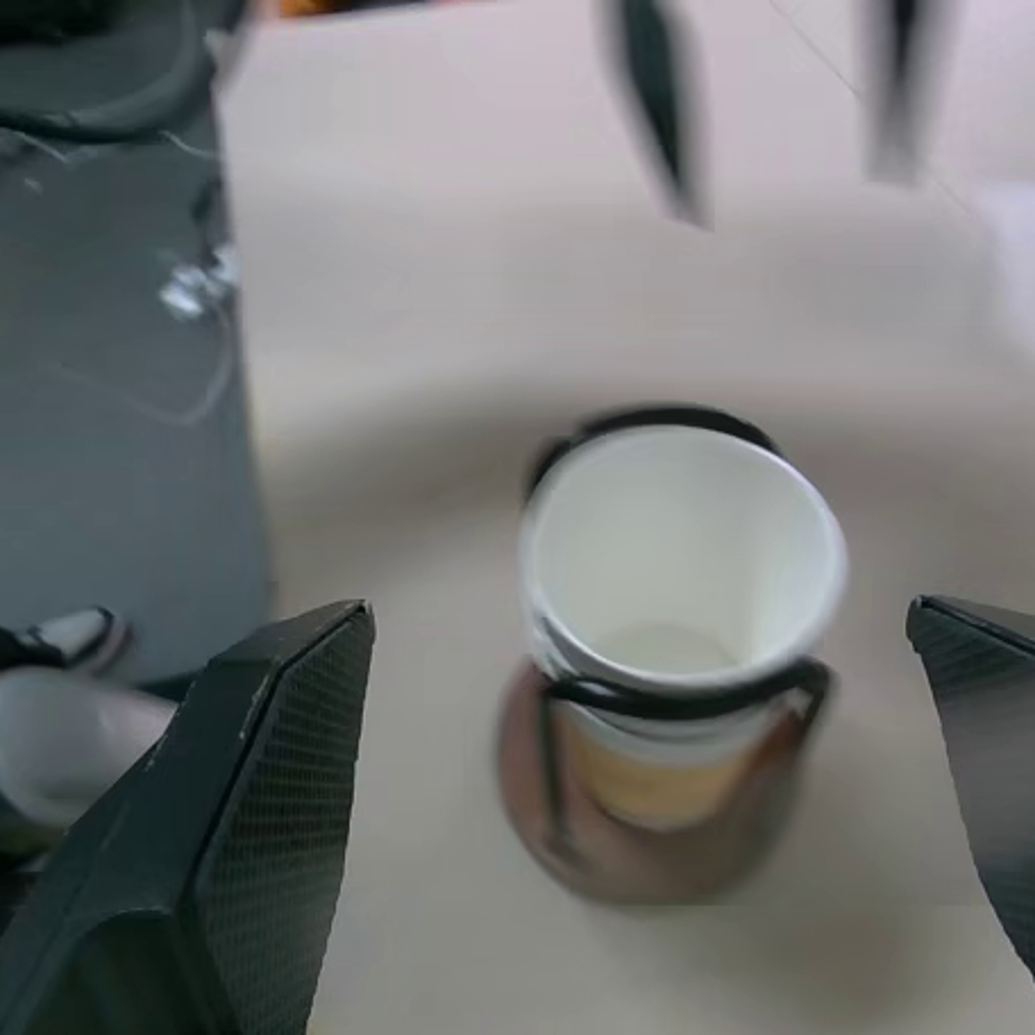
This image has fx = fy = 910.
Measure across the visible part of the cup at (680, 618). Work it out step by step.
True size: about 7.1 cm
Edges: (520, 542), (798, 675)
Size in the image = sqrt((798 - 520)^2 + (675 - 542)^2) = 308 px
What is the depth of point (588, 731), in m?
0.225
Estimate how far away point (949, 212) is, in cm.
47.6
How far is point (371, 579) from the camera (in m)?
0.359
